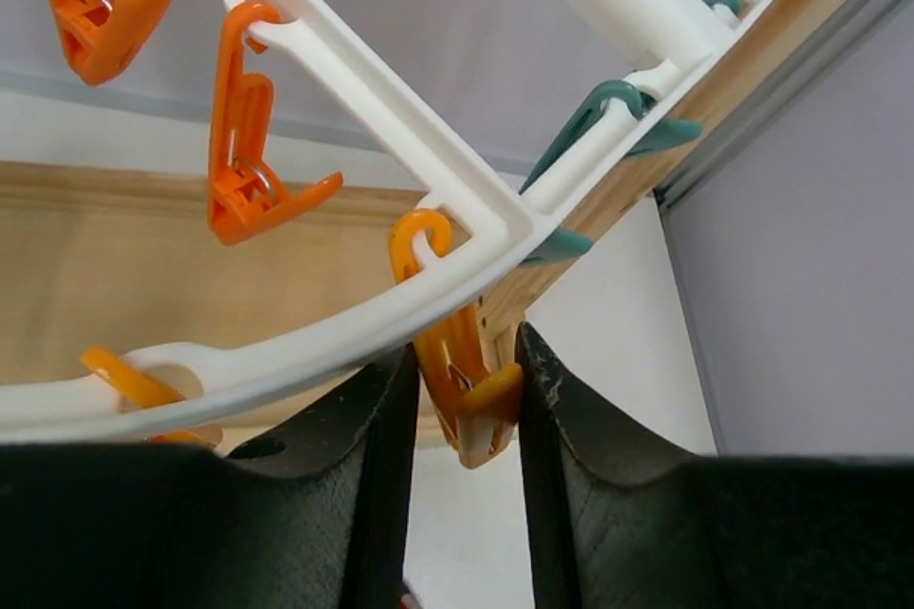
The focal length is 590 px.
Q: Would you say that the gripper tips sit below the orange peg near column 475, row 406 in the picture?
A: No.
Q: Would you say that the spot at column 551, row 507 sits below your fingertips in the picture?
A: Yes.
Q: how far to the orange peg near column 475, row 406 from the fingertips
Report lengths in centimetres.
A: Something like 2.7 cm.
